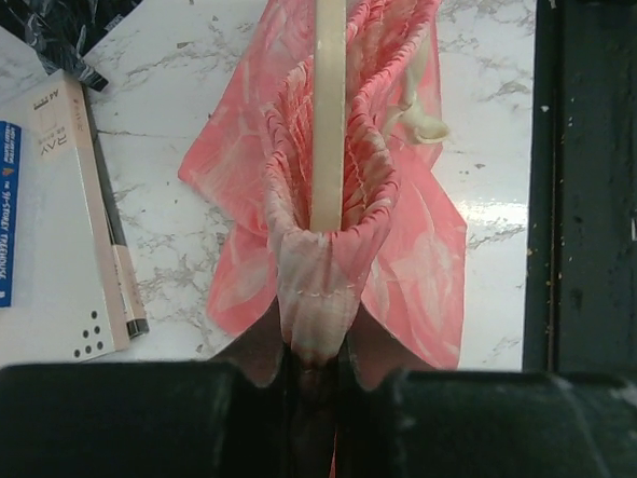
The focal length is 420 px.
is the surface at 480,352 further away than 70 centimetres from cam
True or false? false
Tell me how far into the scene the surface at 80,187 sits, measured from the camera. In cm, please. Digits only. 43.0
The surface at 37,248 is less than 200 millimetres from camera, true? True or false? false
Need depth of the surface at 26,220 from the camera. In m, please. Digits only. 0.448
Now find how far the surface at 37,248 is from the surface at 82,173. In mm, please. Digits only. 93
